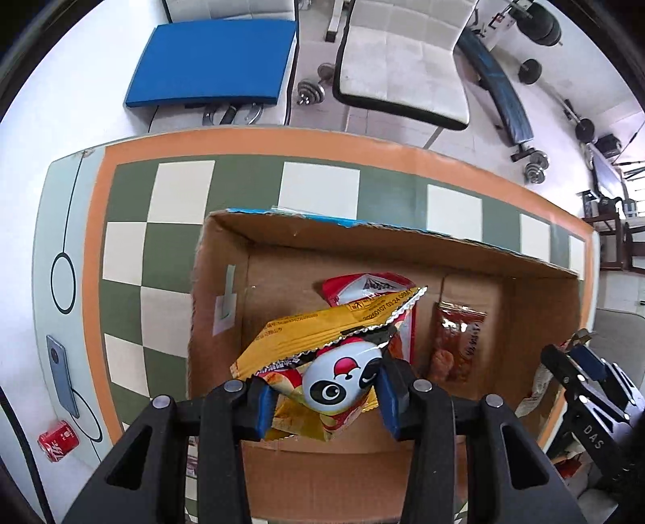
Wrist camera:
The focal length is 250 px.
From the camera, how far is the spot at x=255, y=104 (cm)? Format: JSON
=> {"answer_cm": 49}
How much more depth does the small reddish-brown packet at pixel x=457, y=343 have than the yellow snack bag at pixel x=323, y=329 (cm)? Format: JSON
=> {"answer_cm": 13}
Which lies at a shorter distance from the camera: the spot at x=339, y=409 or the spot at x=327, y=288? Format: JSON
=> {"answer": "spot at x=339, y=409"}
